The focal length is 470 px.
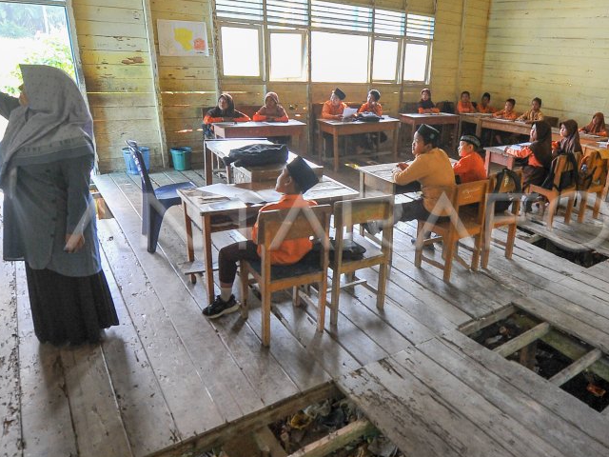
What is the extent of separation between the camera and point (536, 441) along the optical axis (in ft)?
7.06

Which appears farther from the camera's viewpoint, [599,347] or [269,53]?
[269,53]

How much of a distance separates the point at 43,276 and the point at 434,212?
2539mm

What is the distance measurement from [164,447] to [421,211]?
8.17ft

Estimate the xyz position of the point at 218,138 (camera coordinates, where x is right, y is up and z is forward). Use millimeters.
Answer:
(-1037, 1182, 6493)

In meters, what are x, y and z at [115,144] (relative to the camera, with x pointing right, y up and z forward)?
(-2.45, 1.16, 7.09)

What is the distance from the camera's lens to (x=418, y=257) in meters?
3.92

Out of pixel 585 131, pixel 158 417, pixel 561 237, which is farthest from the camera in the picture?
pixel 585 131

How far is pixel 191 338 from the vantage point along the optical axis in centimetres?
314

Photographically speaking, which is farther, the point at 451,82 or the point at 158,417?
the point at 451,82

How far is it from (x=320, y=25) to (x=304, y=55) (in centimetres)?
59

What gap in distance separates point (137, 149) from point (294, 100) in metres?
4.37

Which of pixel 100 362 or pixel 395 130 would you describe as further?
pixel 395 130

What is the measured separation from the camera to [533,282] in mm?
3645

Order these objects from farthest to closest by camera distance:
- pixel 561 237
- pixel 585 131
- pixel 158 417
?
pixel 585 131 > pixel 561 237 > pixel 158 417

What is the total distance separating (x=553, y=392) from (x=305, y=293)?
72.9 inches

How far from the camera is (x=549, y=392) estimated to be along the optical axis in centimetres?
244

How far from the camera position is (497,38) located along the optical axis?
9206mm

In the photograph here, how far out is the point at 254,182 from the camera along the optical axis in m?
4.04

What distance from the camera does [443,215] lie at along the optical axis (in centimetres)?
363

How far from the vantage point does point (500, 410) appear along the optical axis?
2357 mm

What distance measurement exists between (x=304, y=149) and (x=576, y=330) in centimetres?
593

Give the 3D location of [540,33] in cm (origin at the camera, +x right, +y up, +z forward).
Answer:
(457, 378, 824)
